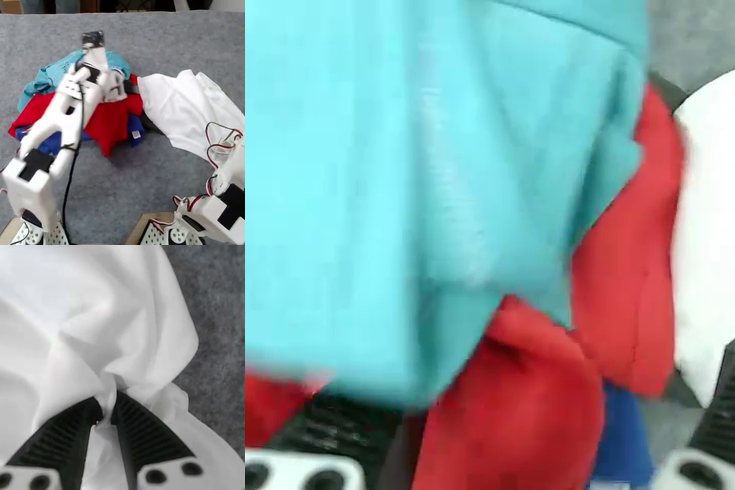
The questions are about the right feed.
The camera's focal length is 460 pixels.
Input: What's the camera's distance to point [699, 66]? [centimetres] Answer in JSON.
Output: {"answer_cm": 18.4}
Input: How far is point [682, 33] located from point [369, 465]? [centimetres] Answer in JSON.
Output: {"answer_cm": 18.3}
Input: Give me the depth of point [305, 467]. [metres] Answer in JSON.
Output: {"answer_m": 0.071}
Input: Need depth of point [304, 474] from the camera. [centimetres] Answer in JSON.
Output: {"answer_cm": 7.0}
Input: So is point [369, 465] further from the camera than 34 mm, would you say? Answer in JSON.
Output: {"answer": true}
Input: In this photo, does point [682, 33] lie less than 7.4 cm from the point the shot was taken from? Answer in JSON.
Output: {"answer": false}
